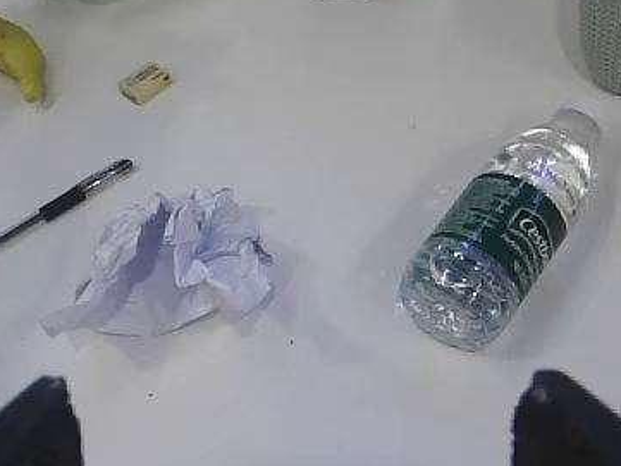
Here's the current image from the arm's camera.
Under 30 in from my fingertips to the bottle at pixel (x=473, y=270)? Yep.
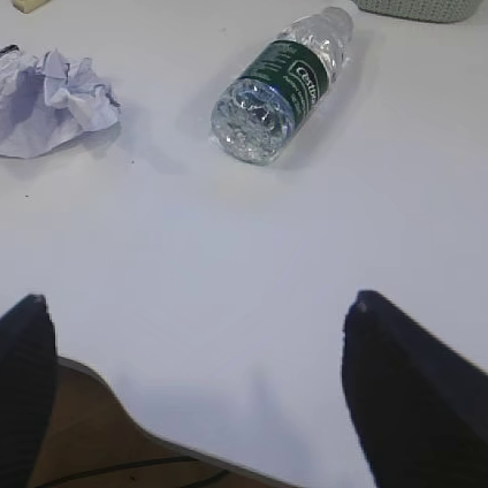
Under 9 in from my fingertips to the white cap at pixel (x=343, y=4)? Nope.
